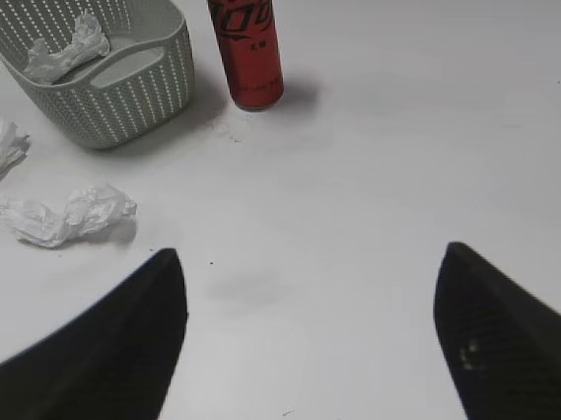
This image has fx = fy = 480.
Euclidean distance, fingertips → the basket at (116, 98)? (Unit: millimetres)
353 millimeters

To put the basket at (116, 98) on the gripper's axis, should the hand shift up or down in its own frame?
down

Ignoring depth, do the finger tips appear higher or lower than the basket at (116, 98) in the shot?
lower

